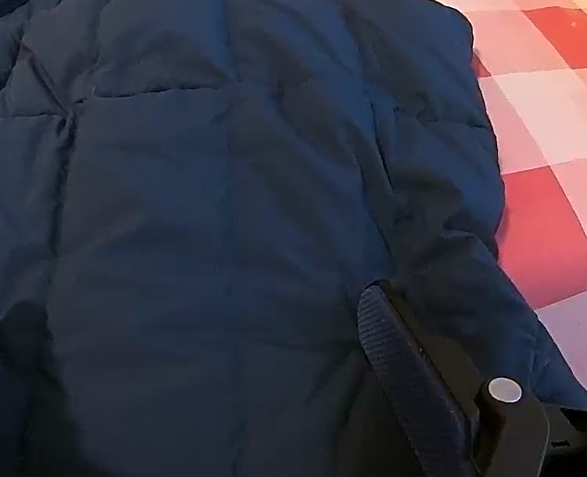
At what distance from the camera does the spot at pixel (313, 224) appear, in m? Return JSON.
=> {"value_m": 0.130}
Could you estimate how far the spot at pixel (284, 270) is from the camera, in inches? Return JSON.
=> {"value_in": 4.9}
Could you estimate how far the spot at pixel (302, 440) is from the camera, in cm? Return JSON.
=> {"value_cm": 10.7}
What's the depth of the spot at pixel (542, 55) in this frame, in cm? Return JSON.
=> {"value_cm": 22.4}
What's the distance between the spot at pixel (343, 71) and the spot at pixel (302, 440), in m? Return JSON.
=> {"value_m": 0.114}
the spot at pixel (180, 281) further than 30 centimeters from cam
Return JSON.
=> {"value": false}
